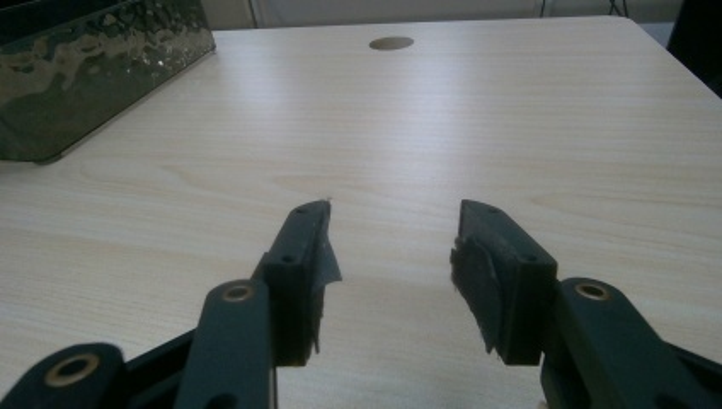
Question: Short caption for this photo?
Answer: Open gripper above a wooden table

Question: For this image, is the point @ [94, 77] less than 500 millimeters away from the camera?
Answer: yep

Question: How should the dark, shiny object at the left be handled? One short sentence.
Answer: Grip it gently, since its glossy surface may be slippery.

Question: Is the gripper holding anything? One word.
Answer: No

